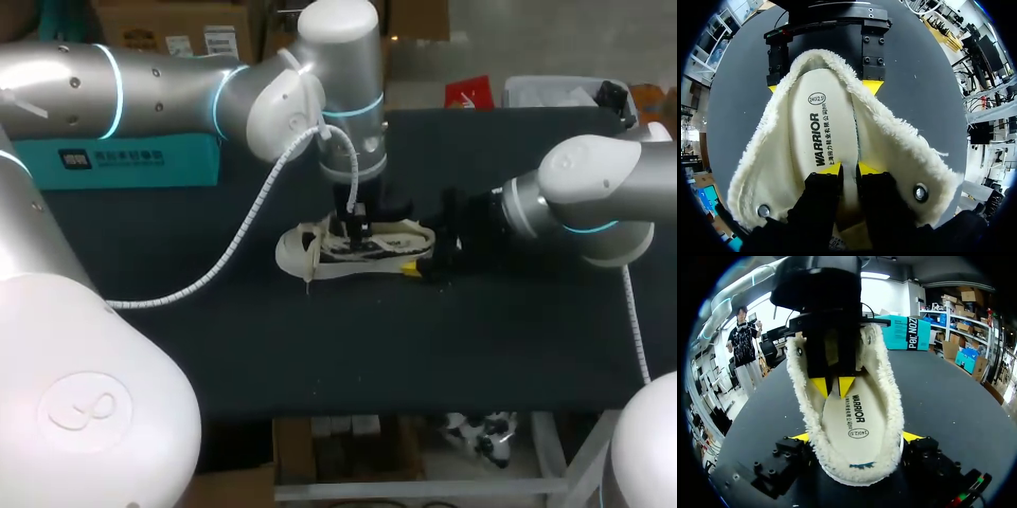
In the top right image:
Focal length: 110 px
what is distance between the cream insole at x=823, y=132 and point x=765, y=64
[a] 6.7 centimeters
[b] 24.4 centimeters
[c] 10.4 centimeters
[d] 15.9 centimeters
[d] 15.9 centimeters
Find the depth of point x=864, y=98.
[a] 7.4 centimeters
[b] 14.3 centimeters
[a] 7.4 centimeters
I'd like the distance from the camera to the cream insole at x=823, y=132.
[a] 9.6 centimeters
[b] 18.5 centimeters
[a] 9.6 centimeters
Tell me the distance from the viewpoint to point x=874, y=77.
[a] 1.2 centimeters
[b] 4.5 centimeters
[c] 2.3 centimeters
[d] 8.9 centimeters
[d] 8.9 centimeters
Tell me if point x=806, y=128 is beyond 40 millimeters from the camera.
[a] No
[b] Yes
[b] Yes
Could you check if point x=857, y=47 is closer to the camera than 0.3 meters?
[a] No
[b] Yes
[b] Yes
